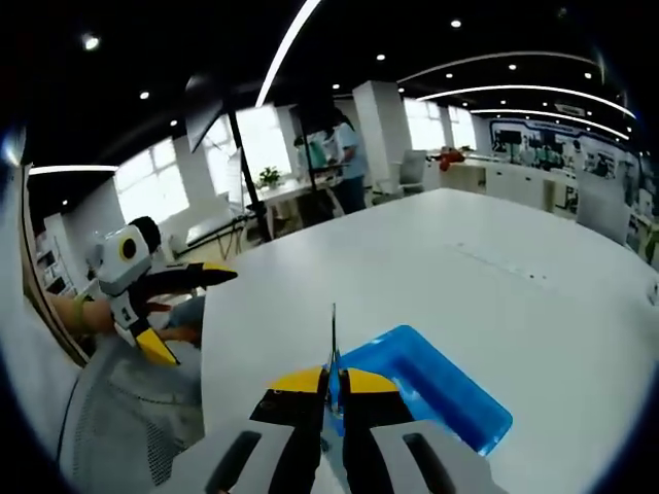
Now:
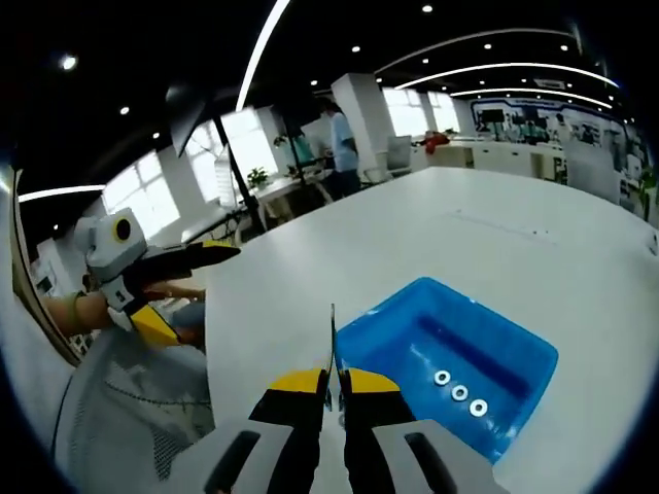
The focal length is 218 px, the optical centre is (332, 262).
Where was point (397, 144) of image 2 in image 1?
[413, 157]
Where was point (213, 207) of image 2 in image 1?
[222, 203]
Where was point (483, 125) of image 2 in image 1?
[499, 144]
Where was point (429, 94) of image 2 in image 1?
[450, 108]
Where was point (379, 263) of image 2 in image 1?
[372, 295]
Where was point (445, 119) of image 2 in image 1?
[462, 136]
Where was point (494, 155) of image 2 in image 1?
[507, 179]
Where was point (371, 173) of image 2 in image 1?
[383, 184]
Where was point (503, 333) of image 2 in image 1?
[468, 392]
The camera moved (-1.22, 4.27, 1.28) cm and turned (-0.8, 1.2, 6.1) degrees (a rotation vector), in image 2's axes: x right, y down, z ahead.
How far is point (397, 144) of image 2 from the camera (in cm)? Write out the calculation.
In image 1: (413, 157)
Lens distortion: too large to triangulate
Estimated depth ≈ 188.9 cm
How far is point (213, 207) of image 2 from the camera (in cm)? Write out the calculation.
In image 1: (222, 203)
Lens distortion: too large to triangulate
Estimated depth ≈ 343.7 cm
